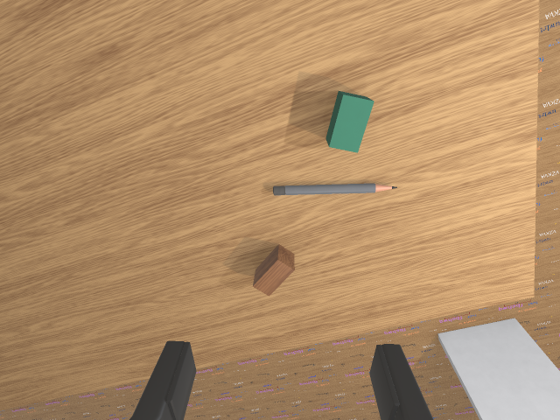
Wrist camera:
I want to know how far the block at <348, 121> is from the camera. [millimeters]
275 mm
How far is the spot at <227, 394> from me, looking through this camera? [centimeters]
177.6 cm
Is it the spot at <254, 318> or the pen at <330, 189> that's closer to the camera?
the pen at <330, 189>
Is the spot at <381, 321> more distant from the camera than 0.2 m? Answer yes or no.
yes
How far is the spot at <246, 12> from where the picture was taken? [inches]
10.5 in
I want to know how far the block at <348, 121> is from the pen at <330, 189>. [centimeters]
8.0 cm
